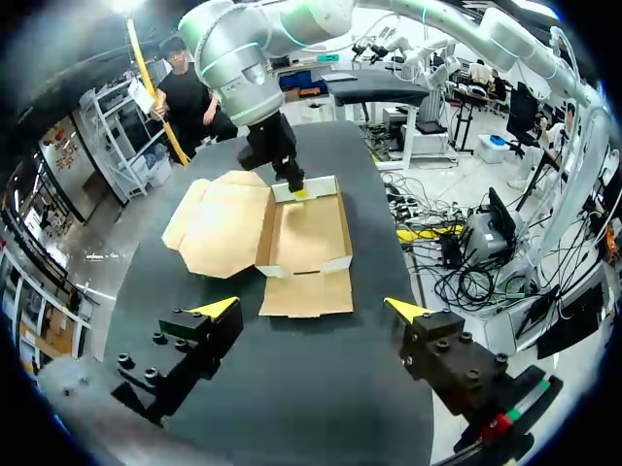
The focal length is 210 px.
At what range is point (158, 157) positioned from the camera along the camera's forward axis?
249.0cm

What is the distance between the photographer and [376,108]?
2143 mm

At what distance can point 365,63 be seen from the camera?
290.5cm

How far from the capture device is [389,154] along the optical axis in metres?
1.695

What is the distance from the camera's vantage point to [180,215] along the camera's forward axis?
327mm

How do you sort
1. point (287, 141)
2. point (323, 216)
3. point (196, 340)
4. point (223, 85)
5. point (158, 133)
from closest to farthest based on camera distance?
point (196, 340) < point (223, 85) < point (287, 141) < point (323, 216) < point (158, 133)

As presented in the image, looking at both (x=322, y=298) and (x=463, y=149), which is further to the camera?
(x=463, y=149)

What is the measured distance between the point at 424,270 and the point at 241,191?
97.9 centimetres

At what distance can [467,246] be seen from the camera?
89.7cm

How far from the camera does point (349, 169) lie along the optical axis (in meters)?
0.494

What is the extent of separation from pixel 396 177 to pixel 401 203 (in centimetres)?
37.6

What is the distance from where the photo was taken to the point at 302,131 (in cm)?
68.8

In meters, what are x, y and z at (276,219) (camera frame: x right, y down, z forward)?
(-0.073, -0.017, 0.413)

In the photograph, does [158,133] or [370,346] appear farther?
[158,133]

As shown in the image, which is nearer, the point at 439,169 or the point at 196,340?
the point at 196,340

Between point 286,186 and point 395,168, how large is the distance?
1536mm

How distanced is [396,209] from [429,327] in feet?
4.529

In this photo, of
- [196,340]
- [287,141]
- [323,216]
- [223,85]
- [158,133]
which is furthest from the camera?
[158,133]

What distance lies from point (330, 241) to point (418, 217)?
3.739ft

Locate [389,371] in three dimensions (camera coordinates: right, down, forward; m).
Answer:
(0.102, 0.191, 0.211)

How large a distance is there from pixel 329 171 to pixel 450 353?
486mm

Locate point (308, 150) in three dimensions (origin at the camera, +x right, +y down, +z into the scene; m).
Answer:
(-0.012, -0.230, 0.582)

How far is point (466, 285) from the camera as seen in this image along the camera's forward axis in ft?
2.662
